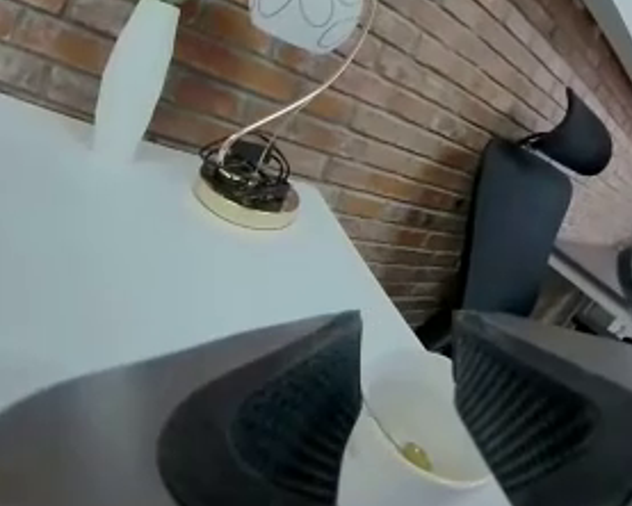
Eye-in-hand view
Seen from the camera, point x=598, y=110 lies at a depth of 0.851 m.
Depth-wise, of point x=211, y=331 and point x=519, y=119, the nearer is point x=211, y=331.
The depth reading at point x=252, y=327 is 0.352 m.
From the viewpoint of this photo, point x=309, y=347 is 0.095 m away.
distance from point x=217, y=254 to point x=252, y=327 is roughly 0.103 m
